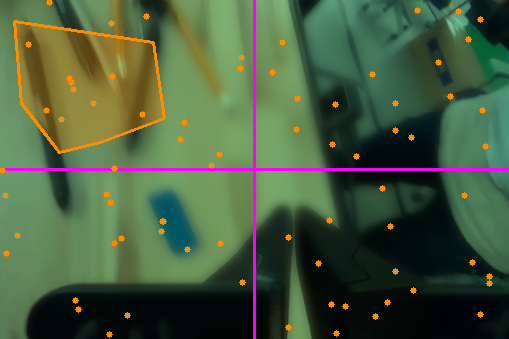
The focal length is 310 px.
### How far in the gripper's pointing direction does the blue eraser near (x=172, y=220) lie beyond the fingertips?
12.4 cm

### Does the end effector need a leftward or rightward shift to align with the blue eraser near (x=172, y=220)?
left

